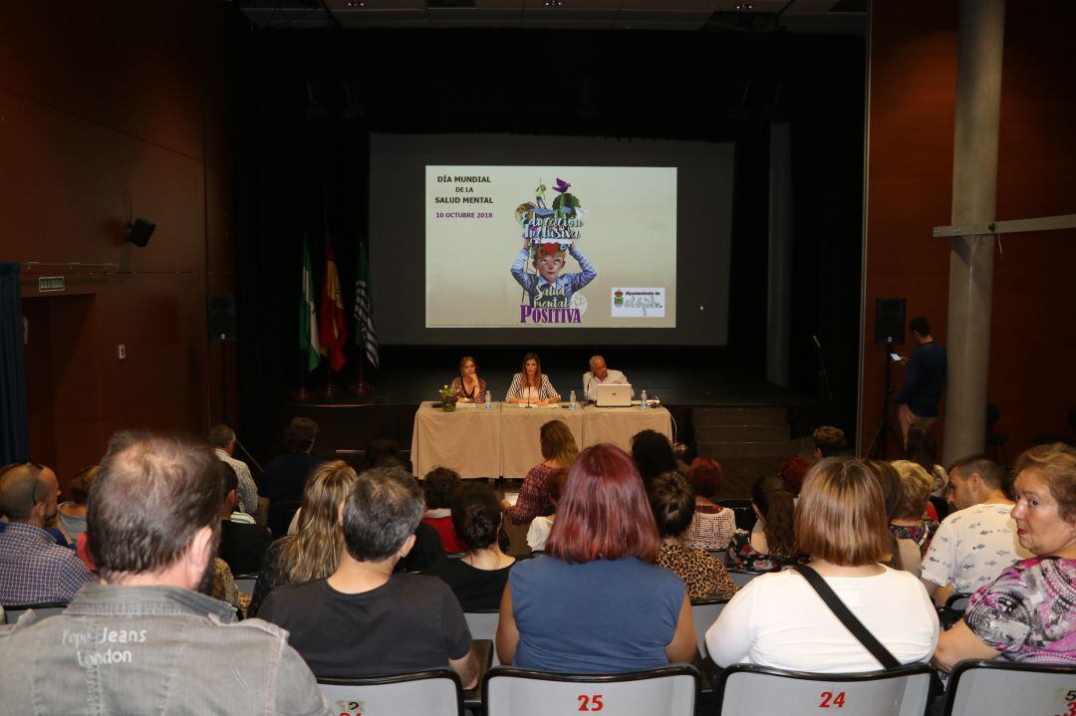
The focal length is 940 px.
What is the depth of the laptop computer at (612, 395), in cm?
770.3
